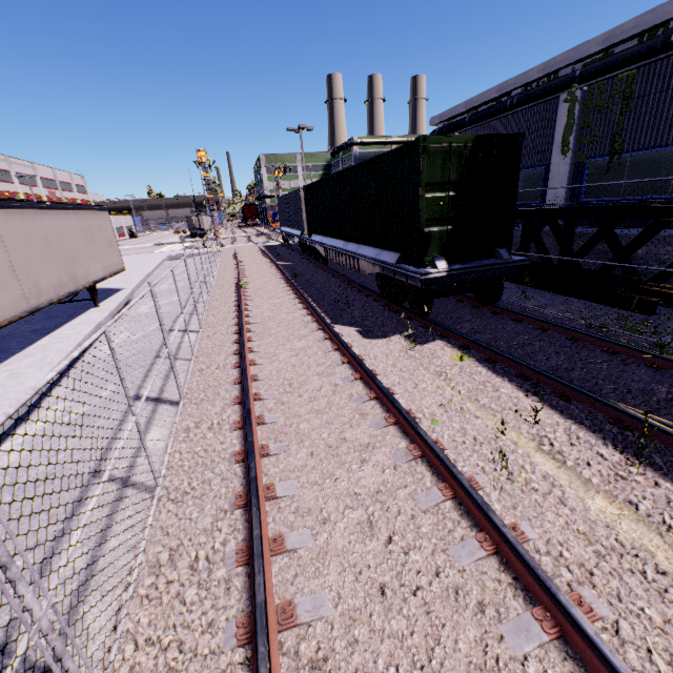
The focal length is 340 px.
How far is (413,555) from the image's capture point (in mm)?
2973

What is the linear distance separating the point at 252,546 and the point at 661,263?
1307 centimetres

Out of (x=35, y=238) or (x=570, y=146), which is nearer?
(x=35, y=238)

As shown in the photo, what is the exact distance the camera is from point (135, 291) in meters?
16.5

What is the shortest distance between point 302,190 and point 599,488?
18.9 m

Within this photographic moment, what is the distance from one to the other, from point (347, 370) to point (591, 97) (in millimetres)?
14705

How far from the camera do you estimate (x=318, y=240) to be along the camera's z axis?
16.1m

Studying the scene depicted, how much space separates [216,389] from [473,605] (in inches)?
194

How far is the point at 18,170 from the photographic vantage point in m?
58.4

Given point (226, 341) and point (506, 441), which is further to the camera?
point (226, 341)

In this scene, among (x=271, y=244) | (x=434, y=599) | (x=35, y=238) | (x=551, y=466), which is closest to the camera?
(x=434, y=599)

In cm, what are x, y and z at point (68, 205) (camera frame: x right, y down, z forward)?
(-938, -459, 1179)

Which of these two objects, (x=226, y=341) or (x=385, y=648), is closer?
(x=385, y=648)

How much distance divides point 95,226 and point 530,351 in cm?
1583

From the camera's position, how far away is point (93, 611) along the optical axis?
9.48 ft

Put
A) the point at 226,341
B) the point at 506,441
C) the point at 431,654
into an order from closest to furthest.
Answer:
the point at 431,654
the point at 506,441
the point at 226,341

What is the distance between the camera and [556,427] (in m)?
4.50

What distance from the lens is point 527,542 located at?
2.99 m

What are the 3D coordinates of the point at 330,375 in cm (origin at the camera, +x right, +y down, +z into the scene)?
(-11, 73, 626)

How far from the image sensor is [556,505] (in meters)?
3.41

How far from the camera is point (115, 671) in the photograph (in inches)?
96.0

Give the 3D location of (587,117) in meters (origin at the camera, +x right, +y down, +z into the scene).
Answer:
(9.54, -8.34, 12.80)

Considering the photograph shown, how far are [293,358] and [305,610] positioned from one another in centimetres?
489
